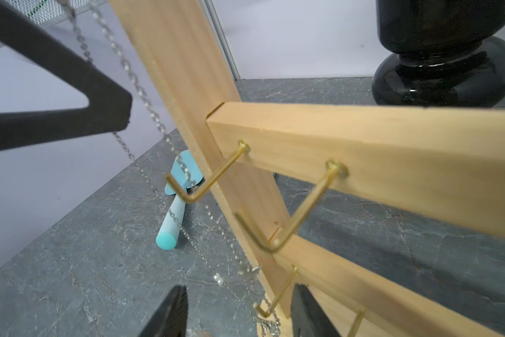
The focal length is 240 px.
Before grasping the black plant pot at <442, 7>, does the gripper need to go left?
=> no
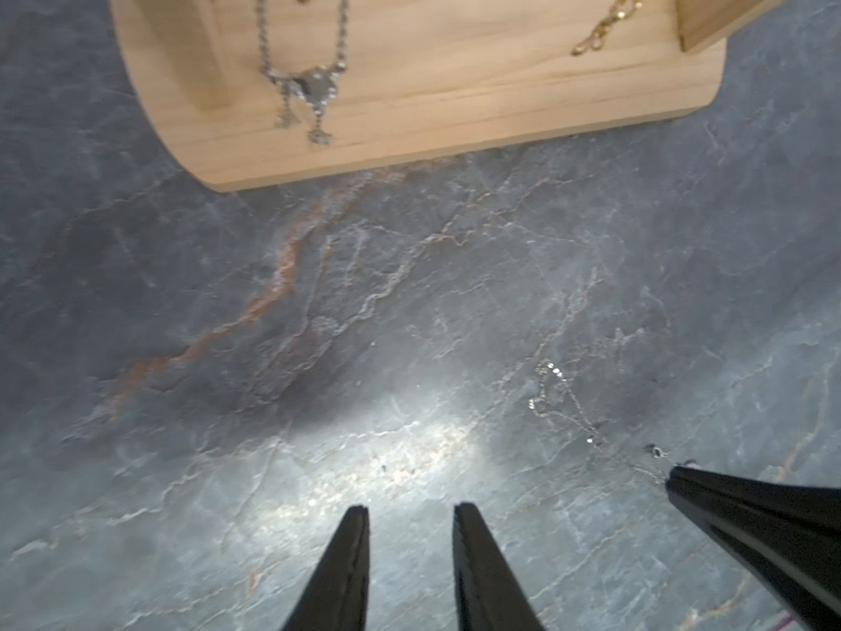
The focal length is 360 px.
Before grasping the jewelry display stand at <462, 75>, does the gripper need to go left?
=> no
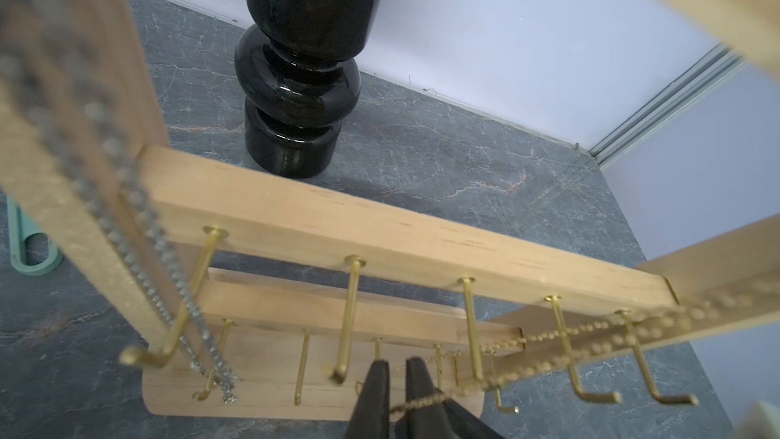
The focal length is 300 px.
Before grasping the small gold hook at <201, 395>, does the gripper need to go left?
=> yes
